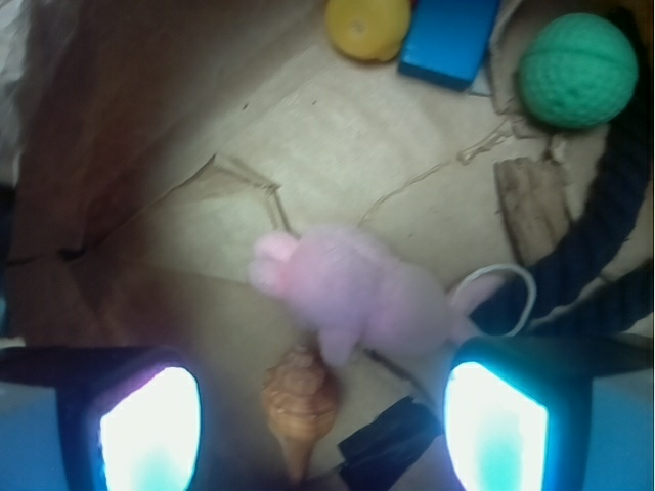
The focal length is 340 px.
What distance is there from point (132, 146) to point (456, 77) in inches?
5.29

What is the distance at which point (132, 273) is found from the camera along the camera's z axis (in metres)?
0.158

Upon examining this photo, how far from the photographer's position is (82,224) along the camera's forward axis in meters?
0.141

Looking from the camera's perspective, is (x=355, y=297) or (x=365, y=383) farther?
(x=365, y=383)

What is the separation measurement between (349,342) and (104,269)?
0.389 feet

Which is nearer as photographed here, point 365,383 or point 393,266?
point 393,266

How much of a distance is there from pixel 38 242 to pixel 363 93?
0.141 metres

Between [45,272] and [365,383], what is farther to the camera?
[365,383]

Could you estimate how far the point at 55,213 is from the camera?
0.404 ft

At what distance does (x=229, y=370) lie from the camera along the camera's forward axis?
15.9cm

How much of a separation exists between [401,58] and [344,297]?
9.5cm

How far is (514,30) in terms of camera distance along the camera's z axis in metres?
0.125

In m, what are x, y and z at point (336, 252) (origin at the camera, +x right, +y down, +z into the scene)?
(0.009, 0.001, 0.119)

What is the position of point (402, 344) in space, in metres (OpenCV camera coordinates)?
(0.033, 0.034, 0.121)

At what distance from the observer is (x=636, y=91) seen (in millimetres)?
114

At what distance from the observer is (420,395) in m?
0.147

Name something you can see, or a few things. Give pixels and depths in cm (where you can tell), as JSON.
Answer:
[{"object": "black tape strip", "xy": [388, 441], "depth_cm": 15.0}, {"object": "shell", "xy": [301, 406], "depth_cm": 12.3}, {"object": "dark rope", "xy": [603, 235]}, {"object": "blue block", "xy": [447, 38], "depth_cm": 12.4}, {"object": "yellow duck", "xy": [368, 25], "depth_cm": 12.6}, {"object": "green ball", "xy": [577, 69], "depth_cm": 10.4}]

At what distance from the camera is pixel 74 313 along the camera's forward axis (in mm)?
130
